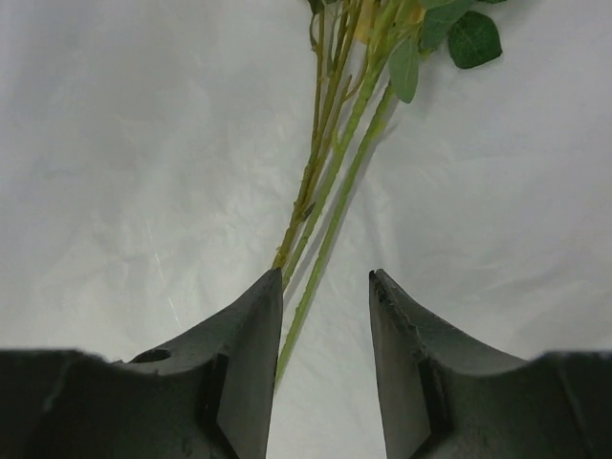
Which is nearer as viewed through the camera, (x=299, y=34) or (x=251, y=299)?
(x=251, y=299)

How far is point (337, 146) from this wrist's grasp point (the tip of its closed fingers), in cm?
12.5

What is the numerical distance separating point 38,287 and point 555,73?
1.162 feet

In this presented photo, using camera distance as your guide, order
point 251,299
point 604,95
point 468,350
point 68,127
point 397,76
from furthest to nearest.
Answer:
point 68,127, point 604,95, point 397,76, point 251,299, point 468,350

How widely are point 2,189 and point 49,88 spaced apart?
74mm

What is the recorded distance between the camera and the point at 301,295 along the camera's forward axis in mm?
261

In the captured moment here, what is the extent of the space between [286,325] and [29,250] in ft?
0.58

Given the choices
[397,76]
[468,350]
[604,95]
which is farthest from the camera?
[604,95]

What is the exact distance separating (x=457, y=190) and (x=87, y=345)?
0.26 meters

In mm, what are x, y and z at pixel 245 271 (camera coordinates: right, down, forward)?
(-38, 26, 265)

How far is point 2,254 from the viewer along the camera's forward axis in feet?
0.93

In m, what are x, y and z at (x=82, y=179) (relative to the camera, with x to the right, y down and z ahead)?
(-0.144, -0.032, 0.274)

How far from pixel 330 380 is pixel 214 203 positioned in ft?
0.44

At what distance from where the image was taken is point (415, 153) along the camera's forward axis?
25.1 cm

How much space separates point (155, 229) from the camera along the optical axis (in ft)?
0.89

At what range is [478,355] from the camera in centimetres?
7.1

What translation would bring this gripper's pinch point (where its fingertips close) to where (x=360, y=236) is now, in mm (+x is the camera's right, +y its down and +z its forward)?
(27, -13, 106)

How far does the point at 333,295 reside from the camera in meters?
0.26

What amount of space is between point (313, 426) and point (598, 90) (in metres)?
0.27

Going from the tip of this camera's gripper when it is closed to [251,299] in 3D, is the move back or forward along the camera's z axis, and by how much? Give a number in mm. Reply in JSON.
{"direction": "back", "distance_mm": 37}

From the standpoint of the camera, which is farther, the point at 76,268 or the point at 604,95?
the point at 76,268

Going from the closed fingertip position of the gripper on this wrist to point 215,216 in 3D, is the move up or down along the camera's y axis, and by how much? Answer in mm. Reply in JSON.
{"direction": "up", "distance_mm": 26}

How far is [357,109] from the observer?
249mm

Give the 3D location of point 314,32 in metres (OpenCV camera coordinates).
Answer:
(0.005, -0.121, 0.255)

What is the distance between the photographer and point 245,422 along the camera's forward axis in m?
0.08

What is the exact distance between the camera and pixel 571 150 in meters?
0.24

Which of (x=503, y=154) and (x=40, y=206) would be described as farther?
(x=40, y=206)
